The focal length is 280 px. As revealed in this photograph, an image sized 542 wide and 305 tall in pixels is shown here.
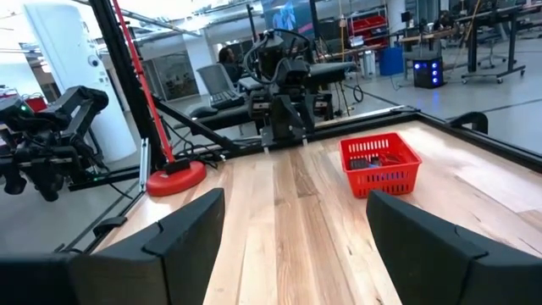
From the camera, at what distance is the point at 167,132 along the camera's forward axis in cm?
67.4

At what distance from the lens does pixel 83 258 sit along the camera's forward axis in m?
0.037

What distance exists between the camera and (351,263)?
32.5 cm

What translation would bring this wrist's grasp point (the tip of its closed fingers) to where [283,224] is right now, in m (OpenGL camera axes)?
(0.007, -0.091, -0.316)

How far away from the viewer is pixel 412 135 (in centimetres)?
65.1

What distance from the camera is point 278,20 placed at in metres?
1.300

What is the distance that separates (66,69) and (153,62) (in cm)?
152.2

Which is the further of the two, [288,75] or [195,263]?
[288,75]

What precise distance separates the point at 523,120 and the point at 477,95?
3.970ft

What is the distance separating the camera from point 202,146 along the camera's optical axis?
0.802 metres

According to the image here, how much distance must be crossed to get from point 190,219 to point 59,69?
12.679 ft

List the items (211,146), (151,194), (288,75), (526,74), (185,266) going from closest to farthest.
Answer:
(185,266) < (288,75) < (151,194) < (211,146) < (526,74)

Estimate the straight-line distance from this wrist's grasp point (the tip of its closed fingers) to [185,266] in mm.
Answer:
52

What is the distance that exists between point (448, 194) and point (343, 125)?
16.64 inches

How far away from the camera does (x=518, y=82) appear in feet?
12.962

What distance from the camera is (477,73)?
14.944 feet

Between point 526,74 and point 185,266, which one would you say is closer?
point 185,266

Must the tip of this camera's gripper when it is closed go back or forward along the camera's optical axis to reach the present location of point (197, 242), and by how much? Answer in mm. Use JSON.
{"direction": "back", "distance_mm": 32}

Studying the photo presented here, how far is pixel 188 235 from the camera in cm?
7.1

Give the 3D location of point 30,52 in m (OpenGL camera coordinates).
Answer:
(-3.453, 1.461, -3.879)

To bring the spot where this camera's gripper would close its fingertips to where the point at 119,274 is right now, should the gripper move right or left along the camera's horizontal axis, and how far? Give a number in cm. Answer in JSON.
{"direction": "left", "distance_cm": 3.5}

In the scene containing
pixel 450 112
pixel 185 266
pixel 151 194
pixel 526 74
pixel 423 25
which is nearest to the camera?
pixel 185 266

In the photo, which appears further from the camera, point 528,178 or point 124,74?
point 124,74

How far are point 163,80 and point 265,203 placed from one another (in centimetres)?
456.2

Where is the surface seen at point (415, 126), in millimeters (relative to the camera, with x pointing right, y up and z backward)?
(369, 72, -702)

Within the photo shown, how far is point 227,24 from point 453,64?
13.629ft

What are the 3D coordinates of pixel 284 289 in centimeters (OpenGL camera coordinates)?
(1.4, -15.3, -30.9)
